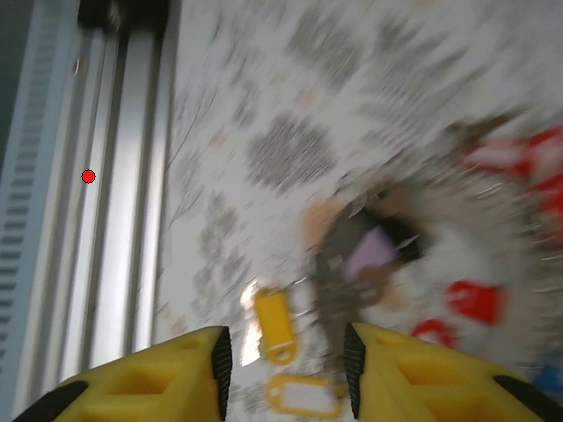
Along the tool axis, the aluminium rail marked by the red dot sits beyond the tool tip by 17 cm.
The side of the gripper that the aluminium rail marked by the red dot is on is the left.
